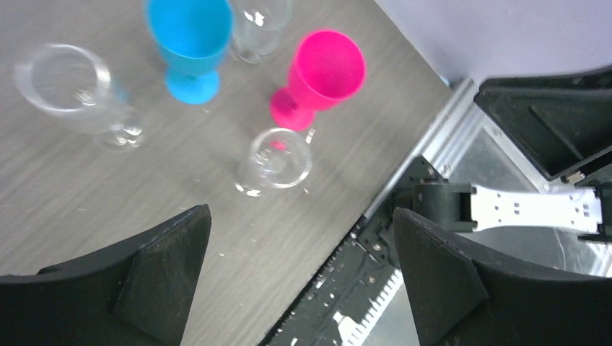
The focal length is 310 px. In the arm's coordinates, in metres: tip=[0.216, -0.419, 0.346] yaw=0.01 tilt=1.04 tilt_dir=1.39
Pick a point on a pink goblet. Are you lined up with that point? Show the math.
Pink goblet: at (325, 78)
Going straight down, the gripper lands at: (231, 216)
Gap right in the image ~ 0.107 m
Gap up in the image ~ 0.182 m
Image right, in the arm's axes = (cos(yaw), sin(yaw)) = (cos(0.01), sin(0.01)) = (1.000, 0.010)
Image up, in the arm's axes = (-sin(yaw), cos(yaw)) = (-0.010, 1.000)
Move = gap right * image right + gap up * image up = 0.107 * (1.000, 0.010) + 0.182 * (-0.010, 1.000) = (0.105, 0.183) m
Target = tip + move = (0.216, -0.419) + (0.105, 0.183) = (0.321, -0.236) m
Distance to move = sqrt(0.105**2 + 0.183**2) = 0.211 m
Lined up (within 0.02 m)? 0.211 >= 0.02, so no
